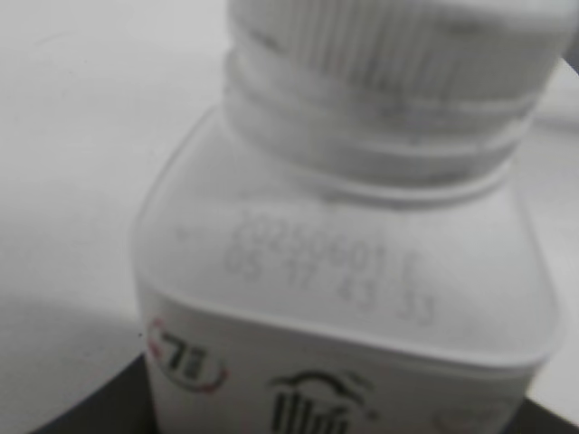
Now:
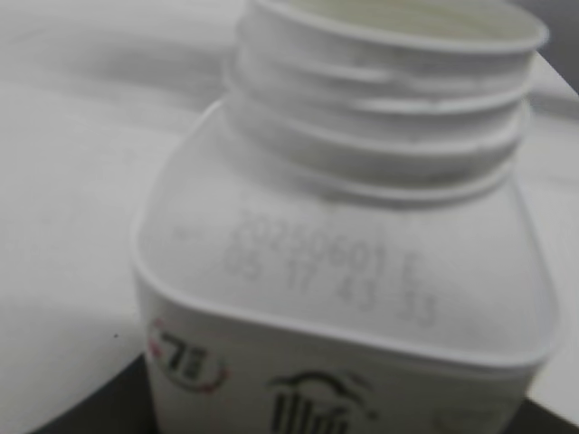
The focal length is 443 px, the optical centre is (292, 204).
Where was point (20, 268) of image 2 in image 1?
[45, 269]
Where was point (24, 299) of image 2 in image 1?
[50, 300]
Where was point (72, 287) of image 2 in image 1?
[96, 289]
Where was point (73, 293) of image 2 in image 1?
[97, 294]
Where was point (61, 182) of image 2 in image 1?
[84, 185]
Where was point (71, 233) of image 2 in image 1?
[94, 235]
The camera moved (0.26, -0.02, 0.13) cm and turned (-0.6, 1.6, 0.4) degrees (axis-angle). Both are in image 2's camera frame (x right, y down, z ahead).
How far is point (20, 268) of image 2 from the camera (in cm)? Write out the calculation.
Same point in image 1: (45, 269)
Lens distortion: small
Corrected for the turn = (45, 269) rotated by (0.6, -1.6, -0.4) degrees = (29, 267)
Parallax in x = 29 − 20 = 9 px, too small to triangulate
Estimated depth ≈ 16.2 cm
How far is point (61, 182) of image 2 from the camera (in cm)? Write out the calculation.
Same point in image 1: (84, 185)
Lens distortion: small
Corrected for the turn = (84, 185) rotated by (0.6, -1.6, -0.4) degrees = (68, 182)
Parallax in x = 68 − 61 = 7 px, too small to triangulate
Estimated depth ≈ 19.6 cm
